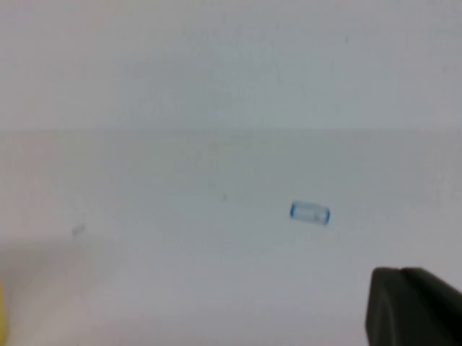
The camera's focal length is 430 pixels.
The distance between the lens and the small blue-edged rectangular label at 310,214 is 44.9 centimeters.
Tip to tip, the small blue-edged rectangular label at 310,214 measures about 4.1 centimeters.
